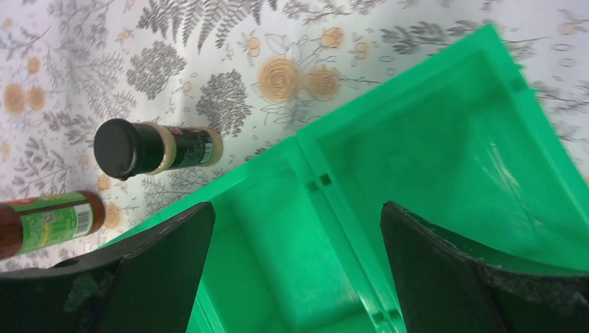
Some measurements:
Query: How much jaw opening does the black-capped jar at 148,148 require?
(A) 8mm
(B) 37mm
(C) 4mm
(D) 17mm
Result: B
Query: Give the 3D distance separating the black-capped jar at 148,148 and the binned brown bottle at 44,221.
(A) 174mm
(B) 59mm
(C) 101mm
Result: A
Query: Need to know how long the black-capped jar at 148,148 is before moving on.
(A) 383mm
(B) 249mm
(C) 105mm
(D) 161mm
Result: C
